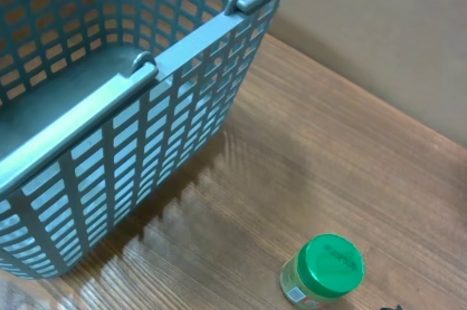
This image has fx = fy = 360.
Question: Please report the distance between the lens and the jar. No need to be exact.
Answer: 37cm

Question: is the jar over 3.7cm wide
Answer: Yes

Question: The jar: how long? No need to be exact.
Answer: 10cm

